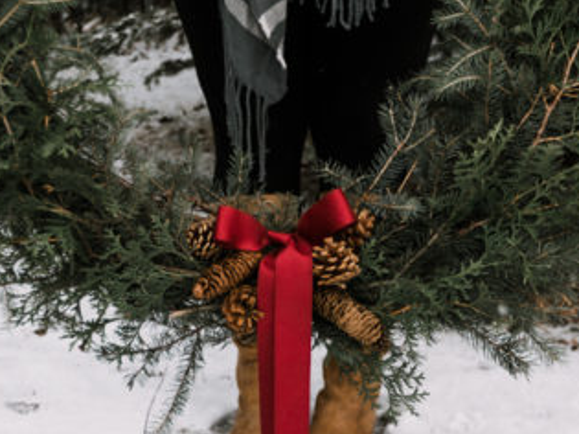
(1) What distance is the black pants at (x=309, y=45) from the camera at? I need it in m. Just the number.
Solution: 1.58
(2) For the tan suede boot at (x=245, y=416) and the red velvet bow at (x=285, y=337), which is farther from the camera?
Solution: tan suede boot
(3) What is the distance between the black pants at (x=309, y=45) and the pine cone at (x=227, y=274), measured point to point? I need it in m. Just the number.
Solution: 0.36
(4) What's the biggest dimension of the pine cone at (x=227, y=274)? I need it in m. Just the number.
Solution: 0.09
